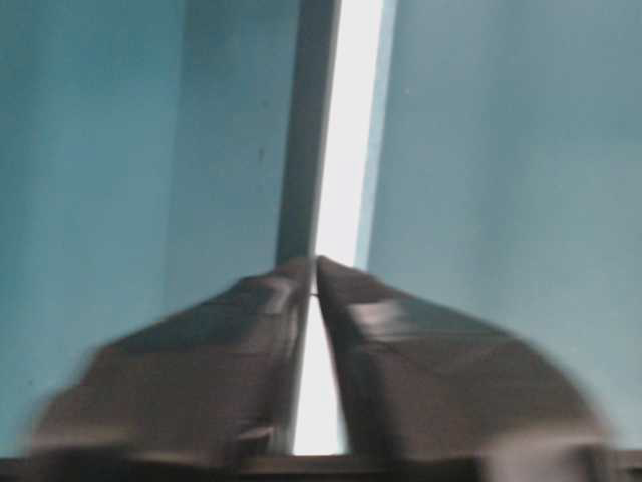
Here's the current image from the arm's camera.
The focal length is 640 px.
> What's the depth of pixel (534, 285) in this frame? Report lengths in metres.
I'd say 0.290 m.
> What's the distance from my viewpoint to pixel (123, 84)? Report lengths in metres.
Looks like 0.273 m.
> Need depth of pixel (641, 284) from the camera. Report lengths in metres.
Roughly 0.289 m from the viewpoint.
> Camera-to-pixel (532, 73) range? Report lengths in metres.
It's 0.280 m away.
